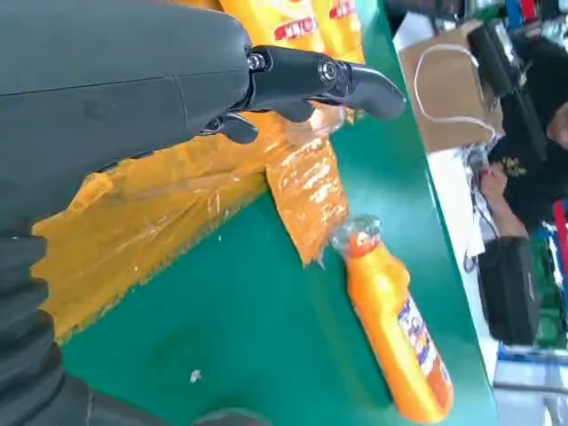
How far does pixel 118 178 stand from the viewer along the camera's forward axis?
275 mm

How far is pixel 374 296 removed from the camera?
0.414 meters

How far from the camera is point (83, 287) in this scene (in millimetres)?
248

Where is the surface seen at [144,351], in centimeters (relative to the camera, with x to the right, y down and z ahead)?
(-9.7, 9.7, 27.1)

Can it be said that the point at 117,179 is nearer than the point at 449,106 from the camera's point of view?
Yes

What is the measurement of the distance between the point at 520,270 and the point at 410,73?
581 millimetres

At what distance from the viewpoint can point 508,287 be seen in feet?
2.982

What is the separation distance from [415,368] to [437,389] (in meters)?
0.054

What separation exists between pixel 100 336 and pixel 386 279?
287 mm

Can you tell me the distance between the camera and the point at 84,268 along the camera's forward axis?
249mm

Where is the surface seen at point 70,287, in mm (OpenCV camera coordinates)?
(-131, 46, 242)

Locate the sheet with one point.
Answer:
[153, 204]

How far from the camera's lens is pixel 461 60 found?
629 millimetres

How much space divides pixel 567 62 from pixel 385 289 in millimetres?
968

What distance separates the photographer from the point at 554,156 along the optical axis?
3.329ft

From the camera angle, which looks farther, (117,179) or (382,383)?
(382,383)

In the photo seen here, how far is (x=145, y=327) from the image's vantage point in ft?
0.898
